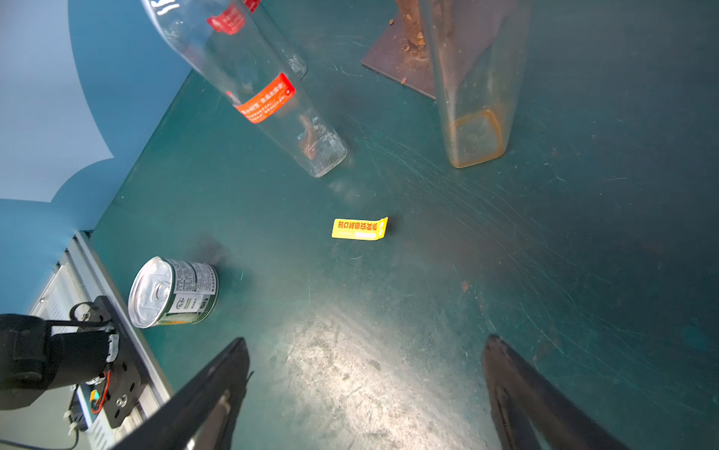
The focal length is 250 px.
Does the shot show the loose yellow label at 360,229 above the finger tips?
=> yes
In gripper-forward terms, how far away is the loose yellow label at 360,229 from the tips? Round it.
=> 7 inches
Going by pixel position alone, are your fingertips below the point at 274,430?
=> no
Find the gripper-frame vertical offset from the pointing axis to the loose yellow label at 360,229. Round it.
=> down by 2 inches
